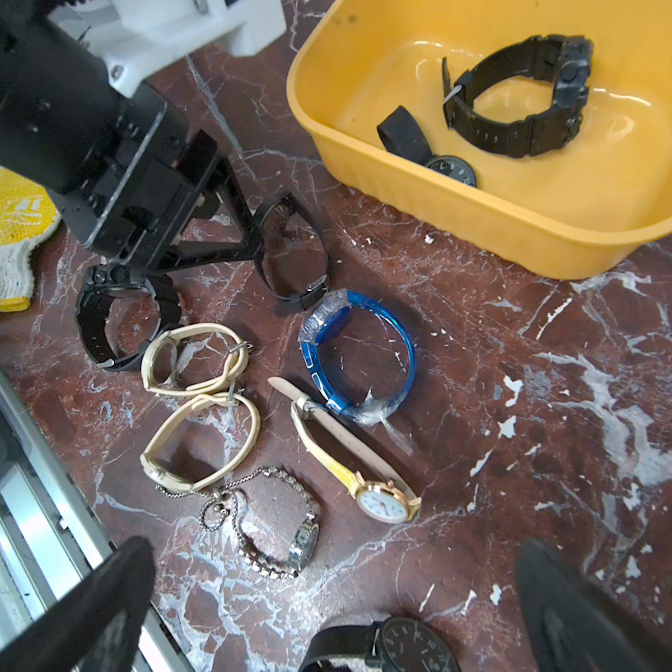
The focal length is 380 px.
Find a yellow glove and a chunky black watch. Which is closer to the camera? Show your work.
Yellow glove: pixel (9, 213), depth ≈ 36.8 cm
Chunky black watch: pixel (565, 52), depth ≈ 22.3 cm
Compare the depths: 22.3 < 36.8
Closer to the camera: chunky black watch
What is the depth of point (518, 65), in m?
0.265
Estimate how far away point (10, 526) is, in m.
0.281
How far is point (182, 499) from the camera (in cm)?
25.5
